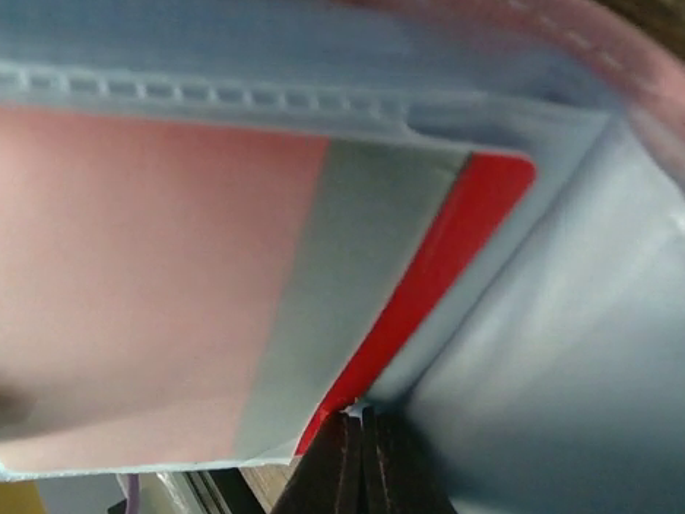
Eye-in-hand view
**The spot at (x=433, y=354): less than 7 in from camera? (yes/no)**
yes

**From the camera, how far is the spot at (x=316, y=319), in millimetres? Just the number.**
68

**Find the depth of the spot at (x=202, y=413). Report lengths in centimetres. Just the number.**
8.5

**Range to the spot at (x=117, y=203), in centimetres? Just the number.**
5.1

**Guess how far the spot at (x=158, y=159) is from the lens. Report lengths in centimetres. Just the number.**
4.7

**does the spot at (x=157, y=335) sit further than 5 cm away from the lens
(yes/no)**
yes

